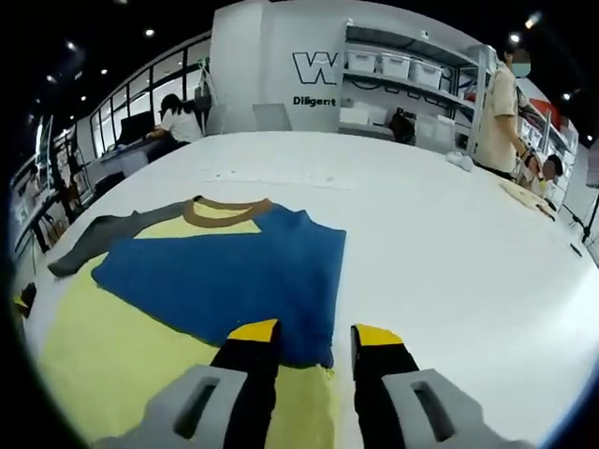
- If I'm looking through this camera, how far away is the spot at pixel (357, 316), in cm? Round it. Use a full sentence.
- In this image, the depth of the spot at pixel (357, 316) is roughly 14 cm.
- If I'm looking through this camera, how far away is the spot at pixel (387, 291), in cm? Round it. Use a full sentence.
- In this image, the depth of the spot at pixel (387, 291) is roughly 16 cm.
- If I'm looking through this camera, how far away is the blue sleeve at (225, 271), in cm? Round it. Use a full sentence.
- In this image, the depth of the blue sleeve at (225, 271) is roughly 17 cm.
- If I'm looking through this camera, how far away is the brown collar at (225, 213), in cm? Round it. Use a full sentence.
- In this image, the depth of the brown collar at (225, 213) is roughly 25 cm.
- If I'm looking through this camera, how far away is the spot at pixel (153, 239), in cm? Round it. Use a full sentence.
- In this image, the depth of the spot at pixel (153, 239) is roughly 20 cm.
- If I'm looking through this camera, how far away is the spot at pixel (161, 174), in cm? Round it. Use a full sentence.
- In this image, the depth of the spot at pixel (161, 174) is roughly 42 cm.
